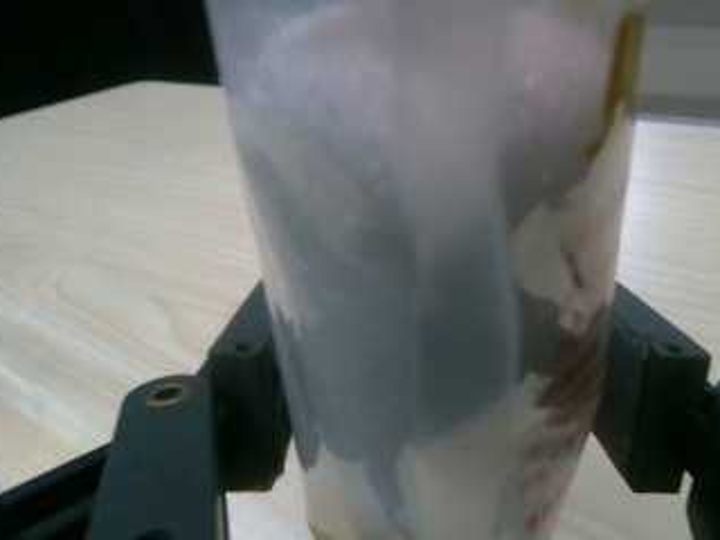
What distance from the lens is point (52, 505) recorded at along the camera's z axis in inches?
2.39

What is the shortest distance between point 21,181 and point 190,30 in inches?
41.80

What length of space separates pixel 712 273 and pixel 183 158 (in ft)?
1.197

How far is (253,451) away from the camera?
0.073m

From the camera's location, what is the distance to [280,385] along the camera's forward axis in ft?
0.250

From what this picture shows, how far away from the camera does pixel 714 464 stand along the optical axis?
2.46 inches

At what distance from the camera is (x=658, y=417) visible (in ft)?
0.224

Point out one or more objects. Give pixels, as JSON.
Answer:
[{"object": "pouch", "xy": [419, 257]}]

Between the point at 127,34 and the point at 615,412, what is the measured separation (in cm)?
128.6

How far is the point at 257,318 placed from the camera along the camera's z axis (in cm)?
8.1

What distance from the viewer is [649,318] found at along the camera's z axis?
77 mm

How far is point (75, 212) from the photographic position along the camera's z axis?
329mm

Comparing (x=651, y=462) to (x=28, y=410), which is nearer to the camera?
(x=651, y=462)

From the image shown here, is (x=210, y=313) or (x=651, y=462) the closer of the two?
(x=651, y=462)

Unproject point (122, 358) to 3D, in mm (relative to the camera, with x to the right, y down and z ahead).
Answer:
(-95, 36, 201)

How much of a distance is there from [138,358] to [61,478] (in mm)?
148

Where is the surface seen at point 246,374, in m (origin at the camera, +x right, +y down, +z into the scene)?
(-0.016, 0.015, 0.071)

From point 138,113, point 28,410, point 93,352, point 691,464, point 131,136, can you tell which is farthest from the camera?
point 138,113
